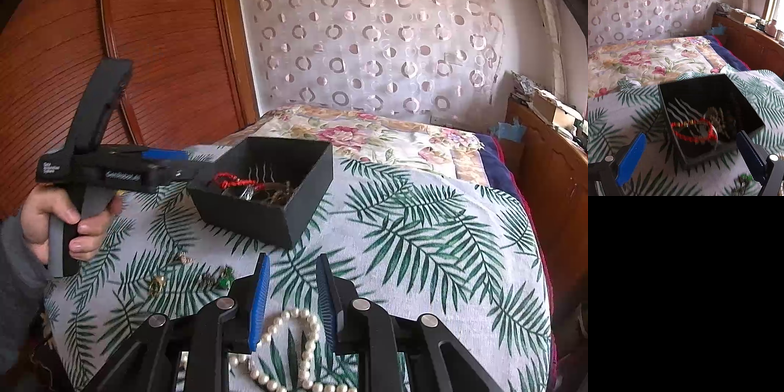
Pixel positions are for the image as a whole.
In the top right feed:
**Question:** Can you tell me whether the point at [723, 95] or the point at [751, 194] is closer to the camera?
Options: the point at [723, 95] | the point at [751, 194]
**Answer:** the point at [751, 194]

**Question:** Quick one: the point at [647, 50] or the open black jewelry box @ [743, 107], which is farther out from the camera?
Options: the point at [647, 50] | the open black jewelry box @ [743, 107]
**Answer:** the point at [647, 50]

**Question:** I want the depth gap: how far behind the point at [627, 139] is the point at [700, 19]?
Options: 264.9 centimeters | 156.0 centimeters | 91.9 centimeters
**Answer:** 156.0 centimeters

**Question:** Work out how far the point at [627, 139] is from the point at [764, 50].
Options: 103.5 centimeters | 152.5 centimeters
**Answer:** 152.5 centimeters

